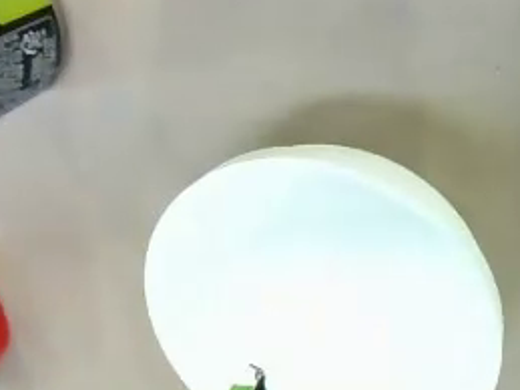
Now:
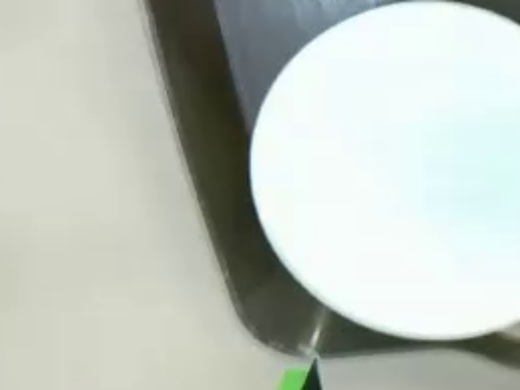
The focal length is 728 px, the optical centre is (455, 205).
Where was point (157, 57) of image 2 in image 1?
out of view
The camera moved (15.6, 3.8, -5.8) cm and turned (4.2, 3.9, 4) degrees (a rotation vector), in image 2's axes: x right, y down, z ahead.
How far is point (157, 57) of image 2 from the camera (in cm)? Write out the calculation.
In image 1: out of view, so can't triangulate
Depth ≈ 24.5 cm
